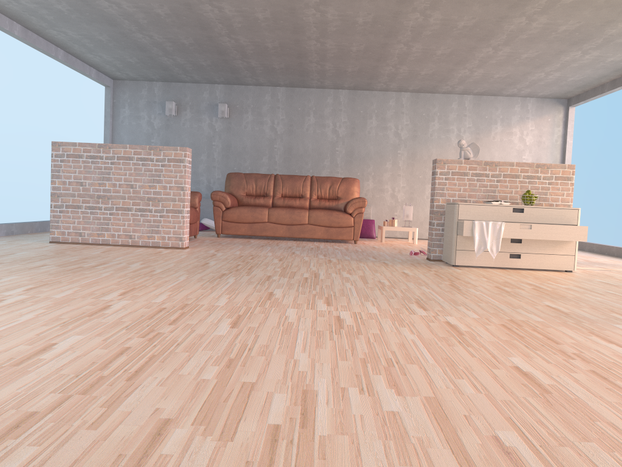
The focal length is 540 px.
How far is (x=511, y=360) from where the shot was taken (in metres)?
1.99

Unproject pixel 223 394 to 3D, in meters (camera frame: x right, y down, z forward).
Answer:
(-0.25, 0.45, 1.51)

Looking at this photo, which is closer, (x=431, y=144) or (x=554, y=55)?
(x=554, y=55)

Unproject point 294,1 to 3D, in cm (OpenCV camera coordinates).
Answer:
(-16, -223, 519)

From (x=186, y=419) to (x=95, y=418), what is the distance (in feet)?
0.71

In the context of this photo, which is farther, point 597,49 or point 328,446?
point 597,49

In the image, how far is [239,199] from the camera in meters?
8.12

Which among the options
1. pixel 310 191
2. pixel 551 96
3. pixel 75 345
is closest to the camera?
pixel 75 345

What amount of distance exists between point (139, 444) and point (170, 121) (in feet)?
28.1

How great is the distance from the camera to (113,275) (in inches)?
142

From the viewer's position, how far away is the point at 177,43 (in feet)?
22.3

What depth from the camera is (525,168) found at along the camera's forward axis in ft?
18.0

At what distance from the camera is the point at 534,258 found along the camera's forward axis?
5093mm

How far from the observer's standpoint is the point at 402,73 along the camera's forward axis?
7784 millimetres

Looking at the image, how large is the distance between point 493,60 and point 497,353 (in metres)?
5.76

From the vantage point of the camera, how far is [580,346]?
225 cm

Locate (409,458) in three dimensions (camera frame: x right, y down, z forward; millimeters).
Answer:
(215, 491, 1175)

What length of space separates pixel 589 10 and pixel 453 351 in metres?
4.44

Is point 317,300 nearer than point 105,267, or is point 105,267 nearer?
point 317,300

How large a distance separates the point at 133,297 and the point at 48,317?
0.57 m

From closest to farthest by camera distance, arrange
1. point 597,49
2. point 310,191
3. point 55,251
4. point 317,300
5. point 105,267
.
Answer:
1. point 317,300
2. point 105,267
3. point 55,251
4. point 597,49
5. point 310,191

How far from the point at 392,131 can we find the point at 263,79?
7.58 ft

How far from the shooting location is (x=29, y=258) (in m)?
4.28
